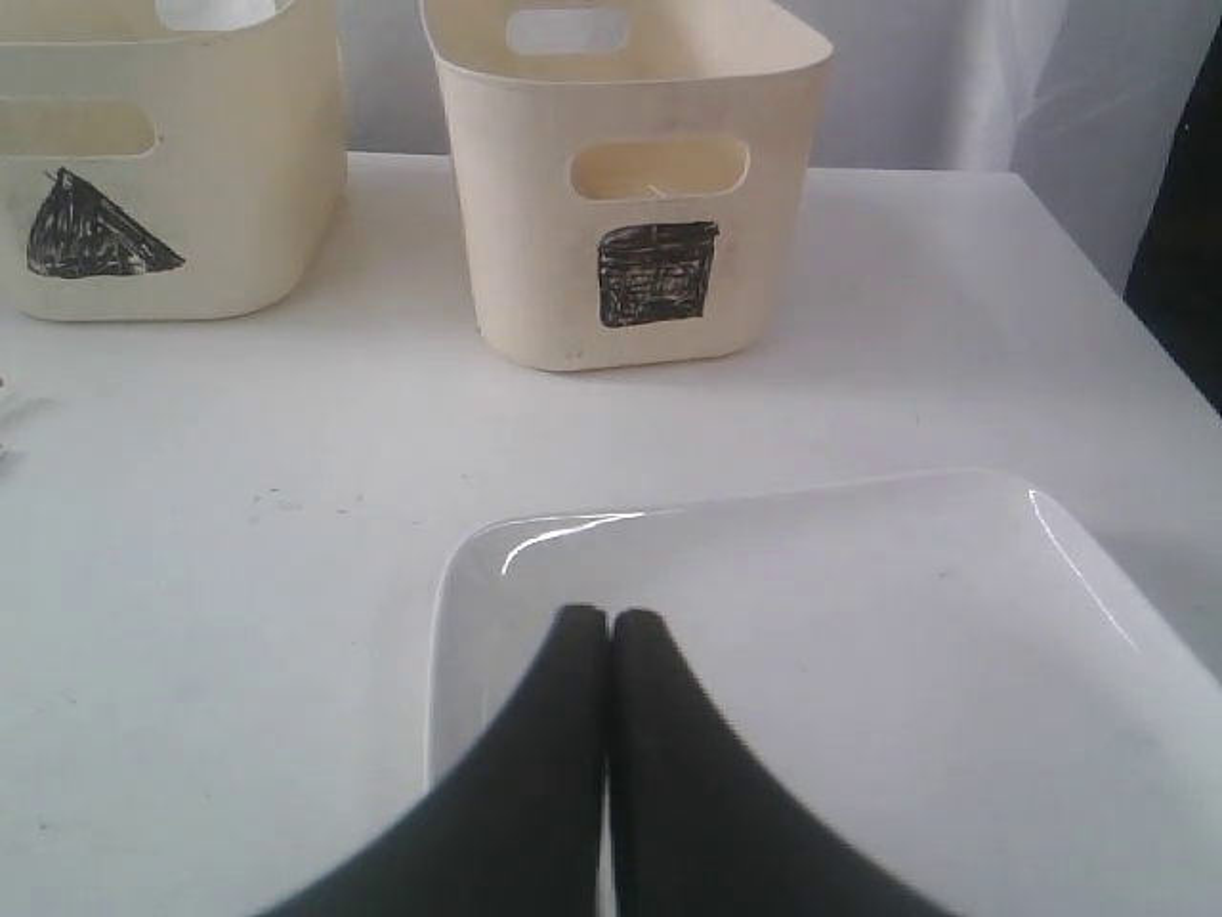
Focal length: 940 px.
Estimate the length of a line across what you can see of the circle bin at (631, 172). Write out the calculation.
True size ≈ 15.2 cm
Edges: (459, 185), (800, 185)
Size in pixels = 800 - 459 = 341 px
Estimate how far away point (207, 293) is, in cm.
50.8
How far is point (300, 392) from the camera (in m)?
0.471
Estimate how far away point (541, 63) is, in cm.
62.6
